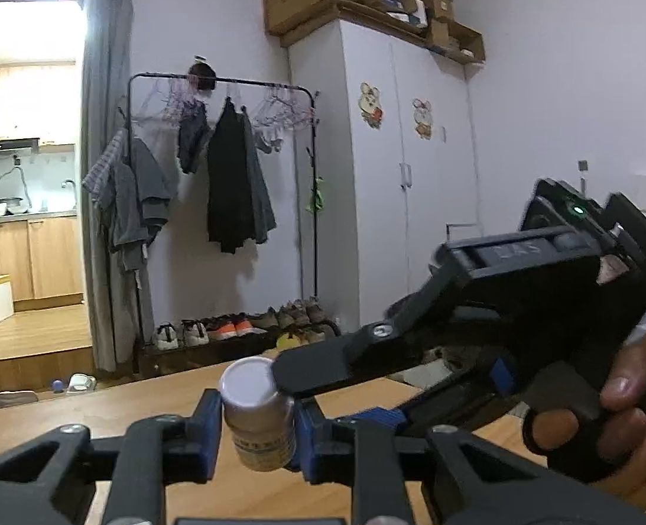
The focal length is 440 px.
Query: In this picture, how far from the camera is the clothes rack near (246, 82) (metres)?
Result: 2.19 meters
Query: Checking: how far is the white wardrobe near (405, 165) from my camera right now (metres)?
Result: 2.48 meters
Query: Distance from camera to the wooden worktop near (158, 402) minus distance to the small white pill bottle near (257, 420): what is it (metres)?
Result: 0.30 meters
